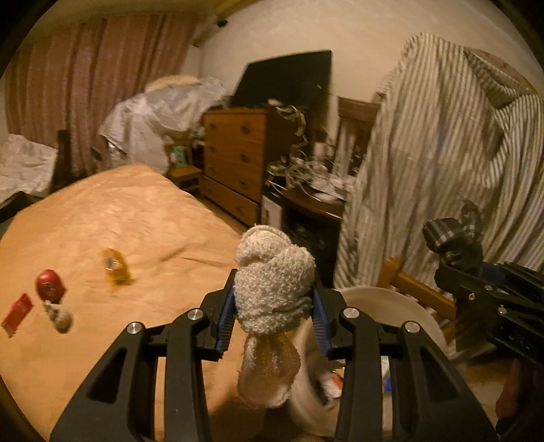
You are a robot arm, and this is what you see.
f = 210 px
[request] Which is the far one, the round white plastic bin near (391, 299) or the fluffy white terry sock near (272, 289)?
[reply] The round white plastic bin
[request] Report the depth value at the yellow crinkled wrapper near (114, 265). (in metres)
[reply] 0.310 metres
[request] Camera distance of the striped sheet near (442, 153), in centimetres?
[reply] 48.9 centimetres
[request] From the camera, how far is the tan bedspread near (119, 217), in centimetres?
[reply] 54.3 centimetres
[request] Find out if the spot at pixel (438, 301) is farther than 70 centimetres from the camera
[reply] No
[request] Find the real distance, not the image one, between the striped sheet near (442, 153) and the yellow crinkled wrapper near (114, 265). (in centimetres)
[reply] 93.3 centimetres
